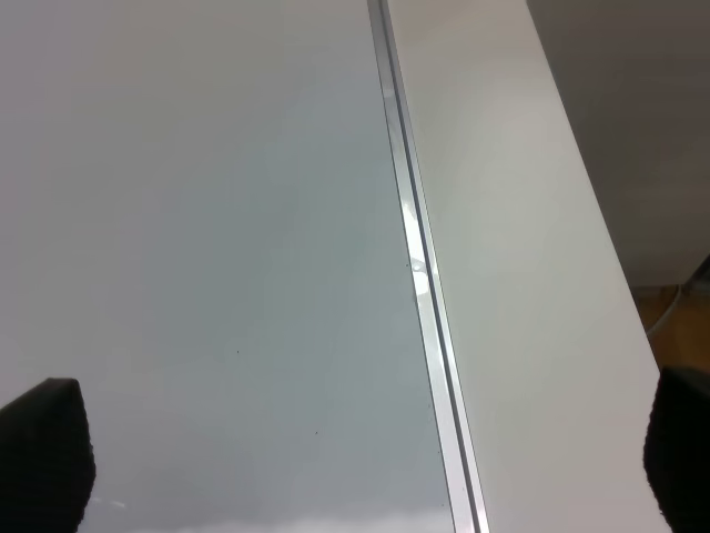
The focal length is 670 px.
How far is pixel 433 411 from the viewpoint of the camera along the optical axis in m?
0.415

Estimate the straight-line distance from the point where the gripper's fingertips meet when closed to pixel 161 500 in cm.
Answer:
28.5

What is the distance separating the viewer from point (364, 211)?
511 mm

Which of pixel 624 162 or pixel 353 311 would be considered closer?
pixel 353 311

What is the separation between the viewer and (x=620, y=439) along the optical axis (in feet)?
1.368

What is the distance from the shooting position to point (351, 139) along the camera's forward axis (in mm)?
558

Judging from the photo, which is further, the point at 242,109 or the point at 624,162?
the point at 624,162

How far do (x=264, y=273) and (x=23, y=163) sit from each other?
8.00 inches

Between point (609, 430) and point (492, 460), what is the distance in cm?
8.0

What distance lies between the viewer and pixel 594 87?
103.6 cm

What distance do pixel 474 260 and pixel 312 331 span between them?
13.3cm

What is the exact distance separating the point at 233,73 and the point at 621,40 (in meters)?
0.623

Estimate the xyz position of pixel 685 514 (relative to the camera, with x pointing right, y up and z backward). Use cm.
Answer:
(5.3, -4.0, -11.1)

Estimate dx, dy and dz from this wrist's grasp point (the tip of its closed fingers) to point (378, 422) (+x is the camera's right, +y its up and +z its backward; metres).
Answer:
(0.010, -0.063, -0.287)

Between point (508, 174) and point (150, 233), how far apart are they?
0.282 metres

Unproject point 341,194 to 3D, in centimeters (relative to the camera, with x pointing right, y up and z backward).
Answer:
(-1.3, 5.6, -51.9)

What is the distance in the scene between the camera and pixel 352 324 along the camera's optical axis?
448 millimetres

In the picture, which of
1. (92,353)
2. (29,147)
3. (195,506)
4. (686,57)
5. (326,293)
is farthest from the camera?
(686,57)

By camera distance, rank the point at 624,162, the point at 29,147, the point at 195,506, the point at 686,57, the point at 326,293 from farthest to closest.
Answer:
the point at 624,162, the point at 686,57, the point at 29,147, the point at 326,293, the point at 195,506

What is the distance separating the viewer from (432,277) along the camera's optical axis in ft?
1.568

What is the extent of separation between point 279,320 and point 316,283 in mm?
40

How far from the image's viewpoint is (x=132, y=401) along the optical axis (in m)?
0.399

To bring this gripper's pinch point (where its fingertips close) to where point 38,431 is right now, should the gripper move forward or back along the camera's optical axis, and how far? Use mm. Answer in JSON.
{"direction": "back", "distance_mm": 20}

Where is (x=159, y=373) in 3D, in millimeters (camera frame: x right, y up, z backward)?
(-120, -64, -412)

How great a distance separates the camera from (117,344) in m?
0.421

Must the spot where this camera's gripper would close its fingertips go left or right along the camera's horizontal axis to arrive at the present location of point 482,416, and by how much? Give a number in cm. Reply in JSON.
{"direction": "right", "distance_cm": 7.4}

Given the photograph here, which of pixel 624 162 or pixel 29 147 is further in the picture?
pixel 624 162
